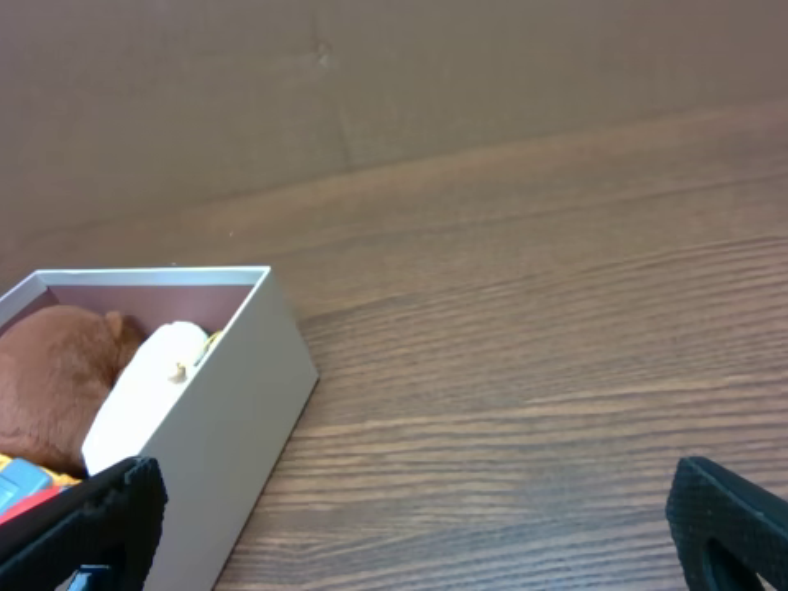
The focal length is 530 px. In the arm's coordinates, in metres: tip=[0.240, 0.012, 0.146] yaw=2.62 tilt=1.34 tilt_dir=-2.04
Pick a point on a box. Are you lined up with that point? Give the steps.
Box: pixel (222, 434)
Where the gripper would land, going straight down: below the image
Gap right in the image ≈ -0.116 m
Gap up in the image ≈ 0.110 m
Image right, in the arm's axes = (cos(yaw), sin(yaw)) = (cos(2.62), sin(2.62)) = (-0.867, 0.498)
Image up, in the arm's axes = (-sin(yaw), cos(yaw)) = (-0.498, -0.867)
Move = gap right * image right + gap up * image up = -0.116 * (-0.867, 0.498) + 0.110 * (-0.498, -0.867) = (0.046, -0.153) m
New position = tip + move = (0.240, 0.012) + (0.046, -0.153) = (0.286, -0.141) m
Distance to move = sqrt(0.046^2 + (-0.153)^2) = 0.160 m
Lined up (within 0.02 m)? 0.160 >= 0.02, so no
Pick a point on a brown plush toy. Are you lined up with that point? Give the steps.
Brown plush toy: pixel (46, 370)
Where the gripper would land, going straight down: below the image
Gap right in the image ≈ -0.228 m
Gap up in the image ≈ 0.154 m
Image right, in the arm's axes = (cos(yaw), sin(yaw)) = (cos(2.62), sin(2.62)) = (-0.867, 0.498)
Image up, in the arm's axes = (-sin(yaw), cos(yaw)) = (-0.498, -0.867)
Move = gap right * image right + gap up * image up = -0.228 * (-0.867, 0.498) + 0.154 * (-0.498, -0.867) = (0.121, -0.247) m
New position = tip + move = (0.240, 0.012) + (0.121, -0.247) = (0.361, -0.235) m
Distance to move = sqrt(0.121^2 + (-0.247)^2) = 0.275 m
Lined up (within 0.02 m)? 0.275 >= 0.02, so no
